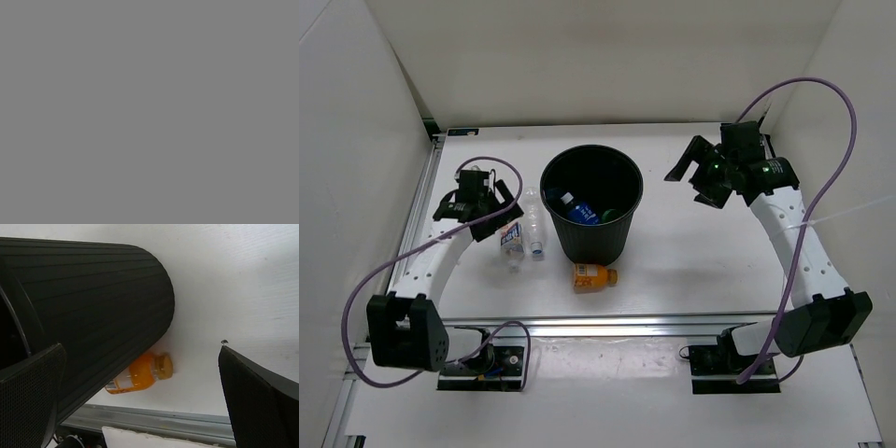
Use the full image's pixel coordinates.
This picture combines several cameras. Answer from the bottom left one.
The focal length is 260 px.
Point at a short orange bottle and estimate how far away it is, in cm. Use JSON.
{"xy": [140, 373], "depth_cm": 43.0}
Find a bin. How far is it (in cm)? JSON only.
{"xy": [80, 310], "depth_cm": 23.5}
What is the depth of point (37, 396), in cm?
11.4
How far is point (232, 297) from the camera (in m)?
0.37
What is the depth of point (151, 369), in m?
0.43
